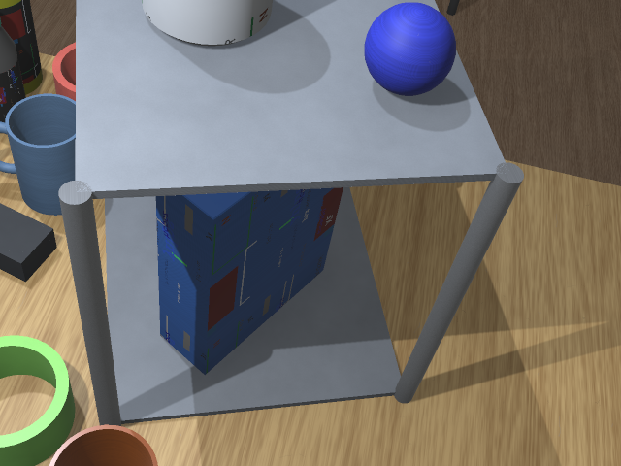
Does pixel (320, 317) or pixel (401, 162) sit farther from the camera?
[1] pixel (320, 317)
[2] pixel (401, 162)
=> [1]
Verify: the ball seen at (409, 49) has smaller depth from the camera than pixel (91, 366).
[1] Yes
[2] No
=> [1]
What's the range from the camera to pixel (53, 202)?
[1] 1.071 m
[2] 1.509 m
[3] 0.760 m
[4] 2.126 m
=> [3]
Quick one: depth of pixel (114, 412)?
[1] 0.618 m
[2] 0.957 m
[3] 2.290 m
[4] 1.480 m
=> [1]
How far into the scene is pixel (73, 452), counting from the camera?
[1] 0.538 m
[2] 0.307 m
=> [1]
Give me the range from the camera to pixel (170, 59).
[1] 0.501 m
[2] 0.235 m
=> [1]
